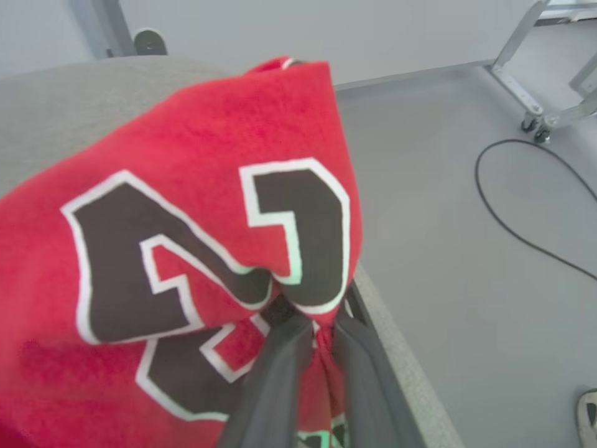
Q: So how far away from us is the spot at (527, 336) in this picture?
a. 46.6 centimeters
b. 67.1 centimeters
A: a
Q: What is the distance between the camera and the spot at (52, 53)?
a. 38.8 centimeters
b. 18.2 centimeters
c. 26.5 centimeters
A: a
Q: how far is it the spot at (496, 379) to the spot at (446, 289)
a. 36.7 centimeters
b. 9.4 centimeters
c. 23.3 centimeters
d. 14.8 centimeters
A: d
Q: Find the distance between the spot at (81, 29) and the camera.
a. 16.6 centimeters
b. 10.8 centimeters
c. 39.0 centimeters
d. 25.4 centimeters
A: c
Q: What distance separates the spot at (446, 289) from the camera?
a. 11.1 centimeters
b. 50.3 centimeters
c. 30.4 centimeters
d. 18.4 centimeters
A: b
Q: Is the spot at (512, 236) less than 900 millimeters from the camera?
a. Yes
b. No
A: a
